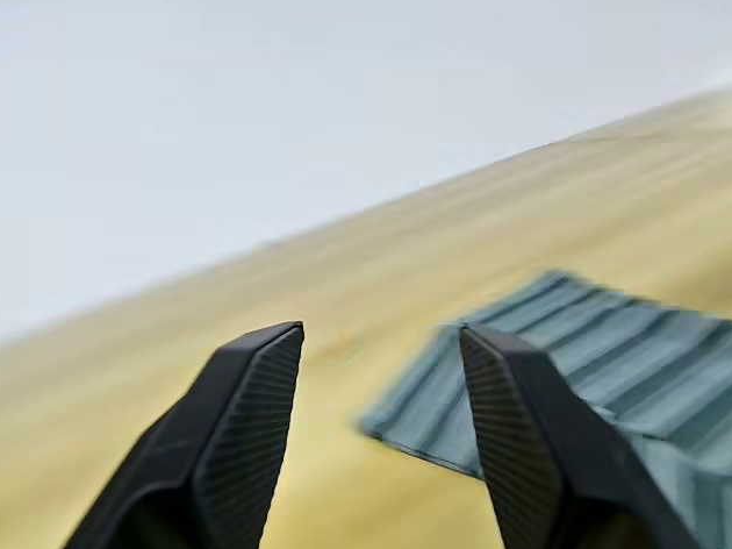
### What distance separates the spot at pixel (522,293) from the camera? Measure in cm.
Approximately 32.0 centimetres

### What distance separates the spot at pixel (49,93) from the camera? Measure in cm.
Approximately 47.7 centimetres

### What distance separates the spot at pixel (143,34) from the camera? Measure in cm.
Approximately 49.2 centimetres

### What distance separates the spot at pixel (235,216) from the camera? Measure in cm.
Approximately 61.6 centimetres

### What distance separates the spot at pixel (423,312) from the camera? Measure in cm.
Approximately 33.9 centimetres

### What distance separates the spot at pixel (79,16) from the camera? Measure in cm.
Approximately 46.2 centimetres

